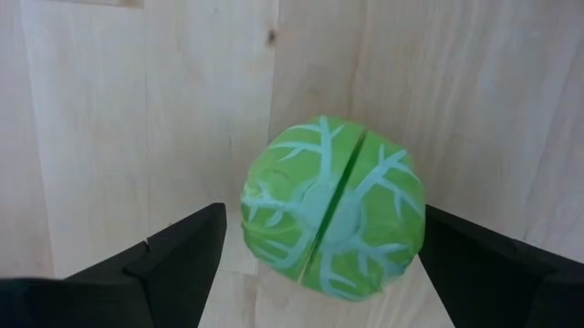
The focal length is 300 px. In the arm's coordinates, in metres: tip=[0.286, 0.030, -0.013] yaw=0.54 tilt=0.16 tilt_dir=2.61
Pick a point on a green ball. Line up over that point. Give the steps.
Green ball: at (333, 194)
Where the gripper would land: (321, 218)
Offset right in the image ≈ 0.002 m
Offset up in the image ≈ 0.022 m
Image right, in the arm's axes = (cos(yaw), sin(yaw)) = (cos(0.54), sin(0.54)) = (0.858, 0.514)
Image up, in the arm's axes = (-sin(yaw), cos(yaw)) = (-0.514, 0.858)
Move = offset right × image right + offset up × image up = 0.002 × (0.858, 0.514) + 0.022 × (-0.514, 0.858) = (-0.010, 0.020) m
Target = tip + move = (0.286, 0.030) + (-0.010, 0.020) = (0.276, 0.050) m
Length of the move = √((-0.010)² + 0.020²) = 0.022 m
Lined up to begin with (within 0.02 m)? 0.022 ≥ 0.02, so no
